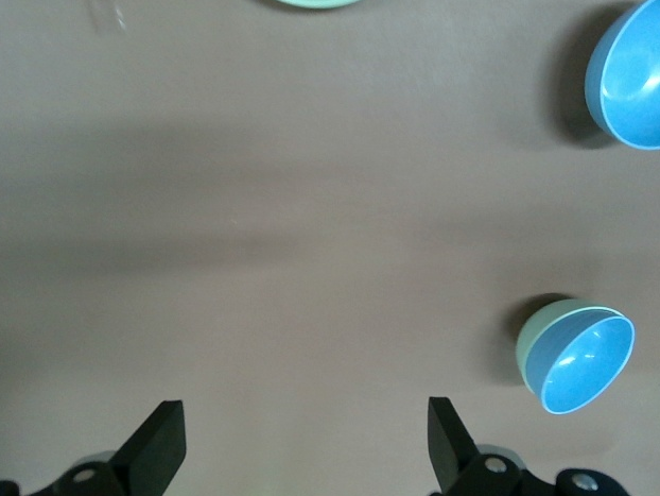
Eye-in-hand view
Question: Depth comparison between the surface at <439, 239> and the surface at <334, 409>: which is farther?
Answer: the surface at <334, 409>

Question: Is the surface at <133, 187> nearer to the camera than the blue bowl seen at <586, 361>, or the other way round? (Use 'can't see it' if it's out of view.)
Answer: the surface at <133, 187>

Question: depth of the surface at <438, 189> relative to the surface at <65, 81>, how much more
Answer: approximately 2.9 inches

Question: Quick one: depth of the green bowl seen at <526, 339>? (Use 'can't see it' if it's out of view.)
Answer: approximately 18.9 inches

